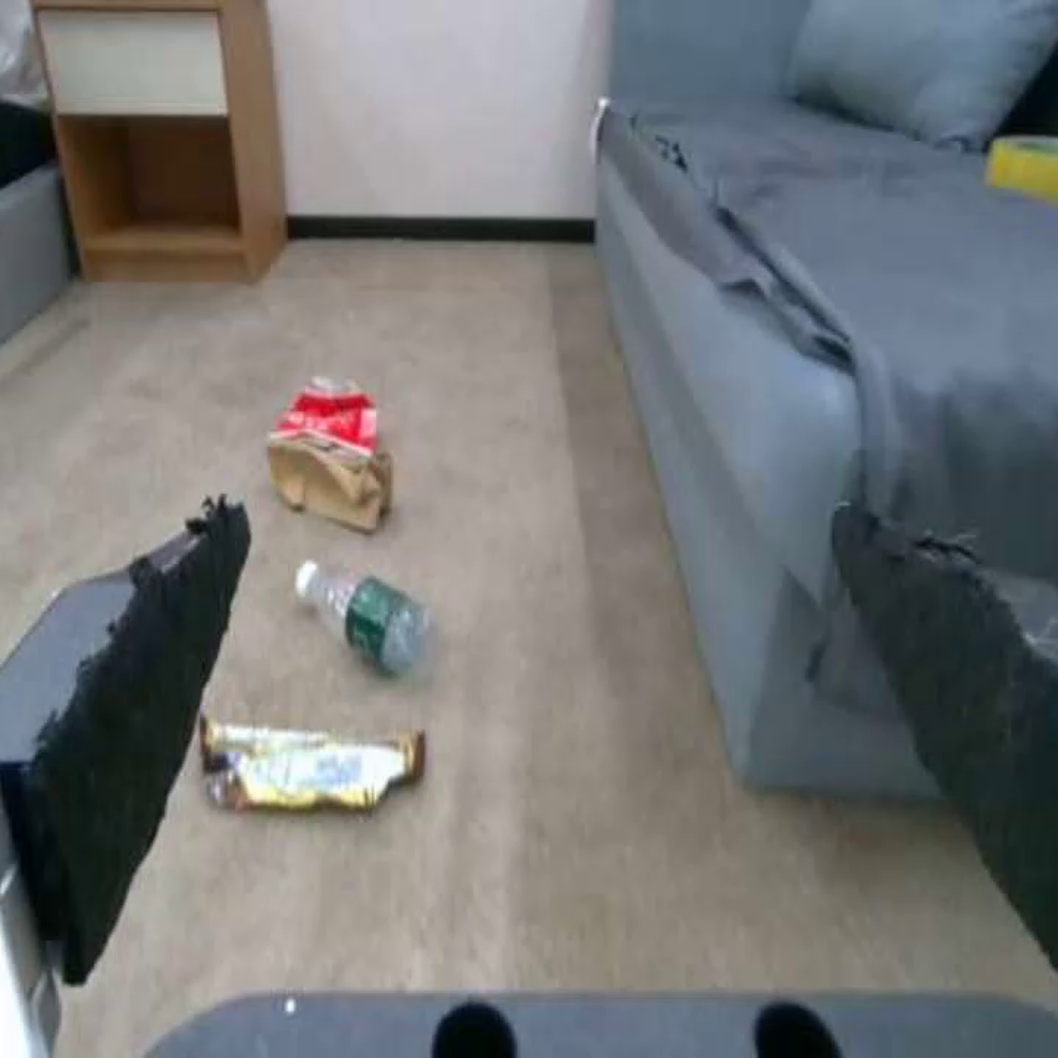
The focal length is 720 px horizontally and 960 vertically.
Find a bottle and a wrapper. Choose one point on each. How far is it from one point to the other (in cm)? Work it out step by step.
Bottle: at (368, 614), depth: about 72.1 cm
Wrapper: at (315, 766), depth: about 63.9 cm
Offset in the image plane: about 10.0 cm
Depth offset = 72.1 - 63.9 = 8.2 cm
Total distance = sqrt(offset in the image plane^2 + depth offset^2) = sqrt(10.0^2 + 8.2^2) = 12.9 cm
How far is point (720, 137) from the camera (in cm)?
104.4
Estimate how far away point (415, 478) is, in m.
1.028
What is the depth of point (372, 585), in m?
0.736
